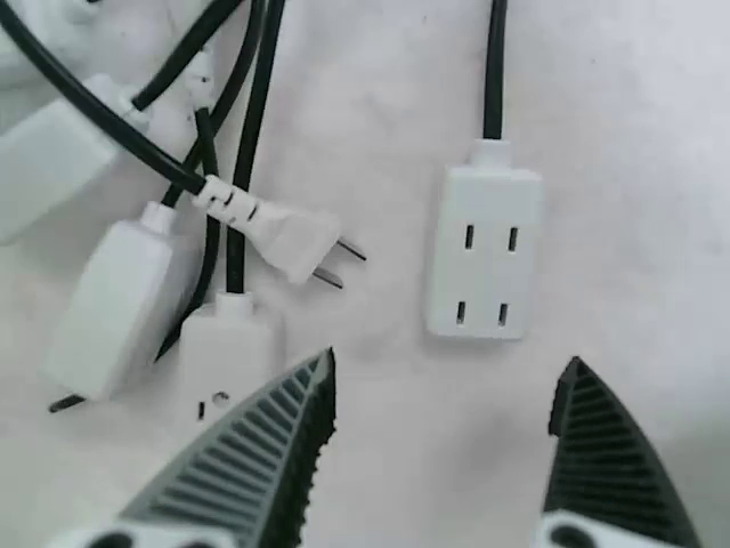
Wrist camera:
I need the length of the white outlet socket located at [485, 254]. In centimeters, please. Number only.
6.0
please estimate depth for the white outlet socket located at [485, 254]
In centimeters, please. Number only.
15.3
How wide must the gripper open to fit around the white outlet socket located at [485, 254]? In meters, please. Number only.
0.030
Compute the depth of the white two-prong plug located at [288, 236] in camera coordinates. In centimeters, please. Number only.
14.8
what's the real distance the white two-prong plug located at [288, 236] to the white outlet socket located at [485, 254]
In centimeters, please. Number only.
5.8
